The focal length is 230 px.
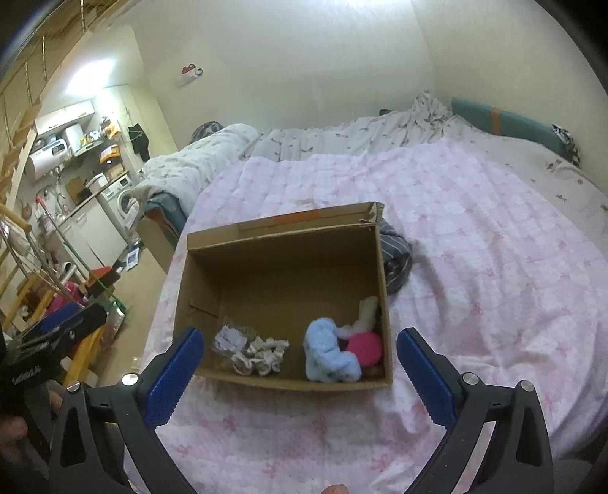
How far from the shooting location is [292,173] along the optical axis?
0.878 meters

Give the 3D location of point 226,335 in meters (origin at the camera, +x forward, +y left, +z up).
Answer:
(0.352, 0.122, -0.117)

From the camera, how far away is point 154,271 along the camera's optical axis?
1.691 m

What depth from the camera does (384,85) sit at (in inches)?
47.59

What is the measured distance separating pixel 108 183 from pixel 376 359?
324.2 cm

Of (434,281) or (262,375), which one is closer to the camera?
(262,375)

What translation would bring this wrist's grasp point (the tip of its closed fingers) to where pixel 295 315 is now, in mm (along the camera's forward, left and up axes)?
(224, 12, -44)

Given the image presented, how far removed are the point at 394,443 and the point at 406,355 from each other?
199mm

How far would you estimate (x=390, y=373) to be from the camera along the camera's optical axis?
0.654 feet

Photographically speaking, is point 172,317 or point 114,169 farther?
point 114,169

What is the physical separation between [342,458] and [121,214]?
3.178m

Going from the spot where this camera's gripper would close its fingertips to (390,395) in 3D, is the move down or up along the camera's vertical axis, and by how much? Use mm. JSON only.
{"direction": "down", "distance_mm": 120}

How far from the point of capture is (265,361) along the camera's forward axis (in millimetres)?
289

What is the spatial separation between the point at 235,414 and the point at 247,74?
1799mm

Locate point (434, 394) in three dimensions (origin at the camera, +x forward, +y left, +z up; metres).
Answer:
(0.064, -0.048, -0.047)

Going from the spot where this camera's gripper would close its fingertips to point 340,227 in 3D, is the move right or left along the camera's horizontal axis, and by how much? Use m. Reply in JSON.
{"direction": "right", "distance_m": 0.045}

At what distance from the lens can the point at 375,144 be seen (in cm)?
96.1

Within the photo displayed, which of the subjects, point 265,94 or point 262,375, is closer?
point 262,375

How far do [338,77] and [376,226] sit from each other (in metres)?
1.555

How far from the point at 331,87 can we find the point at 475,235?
57.40 inches

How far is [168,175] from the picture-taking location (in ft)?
2.130

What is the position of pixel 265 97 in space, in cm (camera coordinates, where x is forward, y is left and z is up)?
(131.1, 25.8, 115.0)

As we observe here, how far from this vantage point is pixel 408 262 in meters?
0.351

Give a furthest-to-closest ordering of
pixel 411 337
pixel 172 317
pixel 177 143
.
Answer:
1. pixel 177 143
2. pixel 172 317
3. pixel 411 337

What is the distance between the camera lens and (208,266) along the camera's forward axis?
37.9cm

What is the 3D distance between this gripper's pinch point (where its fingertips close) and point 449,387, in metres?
0.086

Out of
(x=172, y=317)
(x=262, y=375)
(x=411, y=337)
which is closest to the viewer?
(x=411, y=337)
